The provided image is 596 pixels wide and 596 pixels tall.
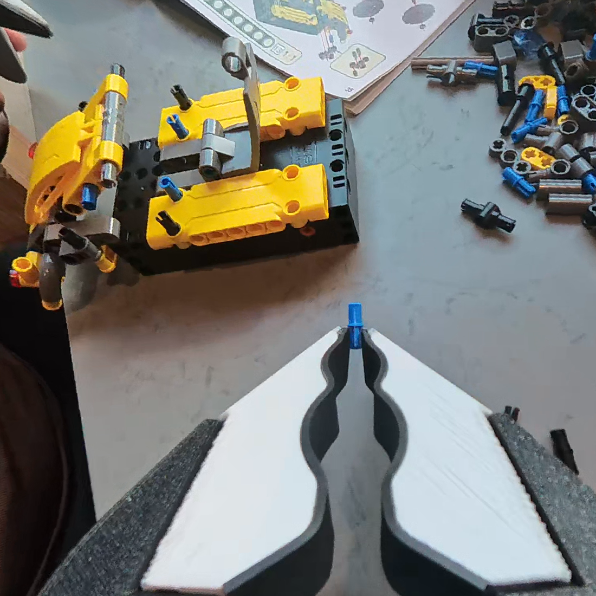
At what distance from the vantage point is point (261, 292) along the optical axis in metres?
0.202

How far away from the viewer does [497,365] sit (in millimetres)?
153

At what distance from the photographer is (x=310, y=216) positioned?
0.573ft

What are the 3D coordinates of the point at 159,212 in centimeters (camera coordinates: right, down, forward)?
(-5.2, -3.0, 19.5)

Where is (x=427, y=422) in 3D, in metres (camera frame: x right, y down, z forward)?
(0.029, 0.028, 0.088)

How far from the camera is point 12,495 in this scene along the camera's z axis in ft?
0.895

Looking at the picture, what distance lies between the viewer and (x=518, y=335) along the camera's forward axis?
15.6 centimetres

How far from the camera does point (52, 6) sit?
36.1 cm

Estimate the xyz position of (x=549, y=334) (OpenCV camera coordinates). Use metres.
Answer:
(0.096, 0.014, 0.152)

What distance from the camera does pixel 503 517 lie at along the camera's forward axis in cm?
6.3

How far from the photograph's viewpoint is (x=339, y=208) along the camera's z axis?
0.179 metres

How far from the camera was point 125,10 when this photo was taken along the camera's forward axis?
334 mm
